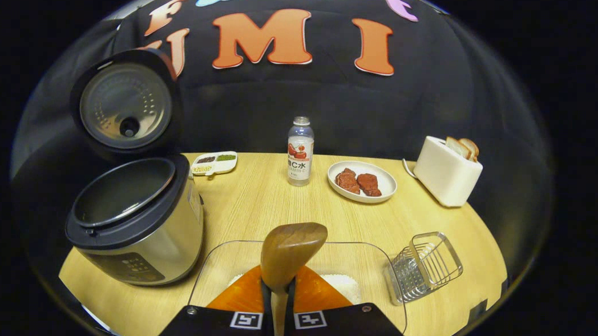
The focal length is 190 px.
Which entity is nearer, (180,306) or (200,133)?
(180,306)

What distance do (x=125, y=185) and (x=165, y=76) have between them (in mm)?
255

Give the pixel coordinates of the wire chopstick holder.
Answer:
(424, 267)

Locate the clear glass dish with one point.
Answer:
[355,259]

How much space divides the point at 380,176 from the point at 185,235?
521 mm

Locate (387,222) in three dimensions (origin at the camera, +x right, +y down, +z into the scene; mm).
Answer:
(195, 128, 349)

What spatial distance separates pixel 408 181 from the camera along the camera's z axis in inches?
20.56

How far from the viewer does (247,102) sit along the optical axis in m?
0.610

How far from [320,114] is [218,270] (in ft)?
2.018

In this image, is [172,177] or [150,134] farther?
[150,134]

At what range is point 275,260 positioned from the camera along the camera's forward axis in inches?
3.41

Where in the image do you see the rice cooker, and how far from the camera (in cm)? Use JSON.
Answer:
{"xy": [139, 225], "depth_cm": 12.6}

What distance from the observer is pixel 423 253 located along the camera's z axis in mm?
209

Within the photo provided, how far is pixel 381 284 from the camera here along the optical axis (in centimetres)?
20.8

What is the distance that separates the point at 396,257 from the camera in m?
0.205

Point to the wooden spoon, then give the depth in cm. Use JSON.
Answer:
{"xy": [291, 248], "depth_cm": 8.5}

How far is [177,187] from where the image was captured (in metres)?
0.192

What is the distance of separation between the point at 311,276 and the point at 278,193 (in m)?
0.347

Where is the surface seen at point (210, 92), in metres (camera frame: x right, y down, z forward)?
(-0.315, -0.328, 0.574)

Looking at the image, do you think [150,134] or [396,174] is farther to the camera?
[396,174]

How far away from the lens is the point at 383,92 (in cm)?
58.6
